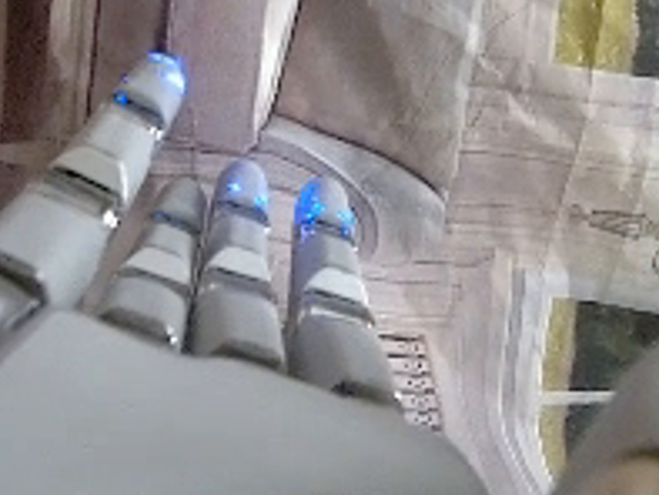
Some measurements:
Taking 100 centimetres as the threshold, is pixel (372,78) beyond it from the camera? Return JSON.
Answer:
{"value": false}
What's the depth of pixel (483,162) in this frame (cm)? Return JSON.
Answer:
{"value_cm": 61.5}
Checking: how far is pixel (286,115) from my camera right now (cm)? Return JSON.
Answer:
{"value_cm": 58.7}
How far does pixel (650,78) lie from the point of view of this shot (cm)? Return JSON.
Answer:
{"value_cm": 60.8}
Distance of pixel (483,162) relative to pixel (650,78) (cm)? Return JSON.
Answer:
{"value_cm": 15.0}
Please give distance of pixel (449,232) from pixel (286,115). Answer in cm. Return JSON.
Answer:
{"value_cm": 16.7}
